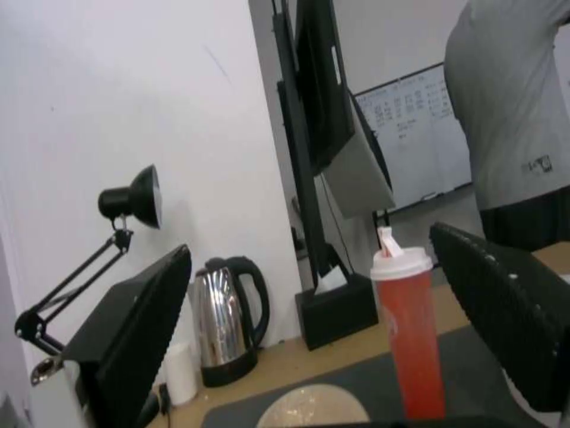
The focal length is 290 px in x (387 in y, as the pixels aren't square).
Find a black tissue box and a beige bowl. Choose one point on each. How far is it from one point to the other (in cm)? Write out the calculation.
Black tissue box: pixel (343, 311), depth ≈ 76.8 cm
Beige bowl: pixel (312, 405), depth ≈ 43.7 cm
Gap across the image ≈ 11.9 cm
Depth gap = 76.8 - 43.7 = 33.1 cm
Distance = √(gap across the image² + depth gap²) = √(11.9² + 33.1²) = 35.2 cm
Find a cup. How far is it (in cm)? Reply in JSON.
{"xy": [401, 277], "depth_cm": 38.8}
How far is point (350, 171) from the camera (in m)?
1.927
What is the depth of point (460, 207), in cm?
300.6
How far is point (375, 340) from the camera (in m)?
0.701
